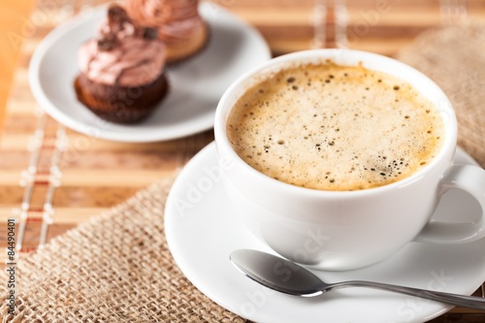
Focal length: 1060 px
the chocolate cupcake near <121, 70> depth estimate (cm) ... 52
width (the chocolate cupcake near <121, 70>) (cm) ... 4
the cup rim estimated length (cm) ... 9
